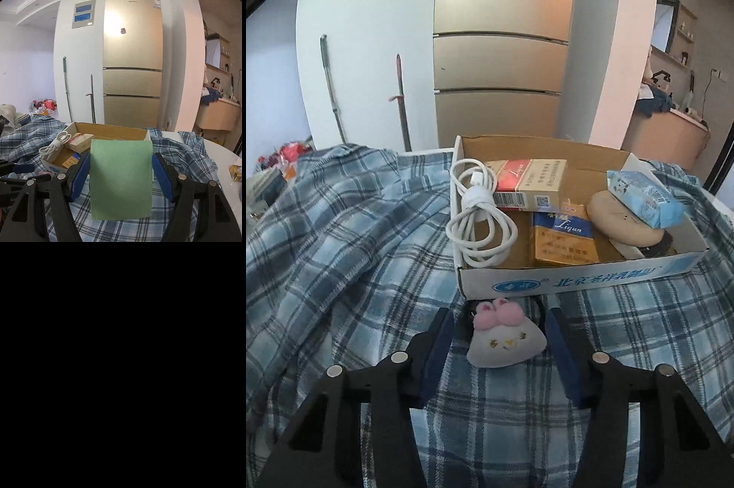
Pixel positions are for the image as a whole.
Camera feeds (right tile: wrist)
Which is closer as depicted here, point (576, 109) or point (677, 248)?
point (677, 248)

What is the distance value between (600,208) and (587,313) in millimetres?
93

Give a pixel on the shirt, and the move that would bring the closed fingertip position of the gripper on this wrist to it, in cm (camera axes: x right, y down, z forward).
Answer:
(331, 240), offset (-14.3, -4.5, 3.7)

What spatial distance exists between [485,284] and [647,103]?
1380 millimetres

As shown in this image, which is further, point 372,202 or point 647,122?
point 647,122

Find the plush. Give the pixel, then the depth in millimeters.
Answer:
[506, 340], 119 millimeters

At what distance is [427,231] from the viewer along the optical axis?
204mm

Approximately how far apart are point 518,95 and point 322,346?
98.3 centimetres

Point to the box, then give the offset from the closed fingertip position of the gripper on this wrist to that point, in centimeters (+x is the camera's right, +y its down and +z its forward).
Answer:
(575, 280), offset (5.3, -1.5, 2.1)

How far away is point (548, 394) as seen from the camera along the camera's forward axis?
0.11m

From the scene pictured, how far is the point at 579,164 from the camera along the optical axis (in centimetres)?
28.0

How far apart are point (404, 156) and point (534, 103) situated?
76.8 centimetres

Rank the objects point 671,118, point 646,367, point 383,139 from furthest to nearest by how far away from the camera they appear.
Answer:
point 383,139, point 671,118, point 646,367

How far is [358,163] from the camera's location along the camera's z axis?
26.0 centimetres

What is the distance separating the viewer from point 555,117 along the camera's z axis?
88.3cm

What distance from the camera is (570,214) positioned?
19.6cm

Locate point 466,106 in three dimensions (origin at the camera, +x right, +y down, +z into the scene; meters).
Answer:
(-0.099, -0.554, 0.811)

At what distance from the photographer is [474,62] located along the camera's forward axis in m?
0.67

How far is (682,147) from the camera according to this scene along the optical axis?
3.534 feet

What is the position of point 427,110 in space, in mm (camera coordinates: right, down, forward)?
(-392, -826, 1220)
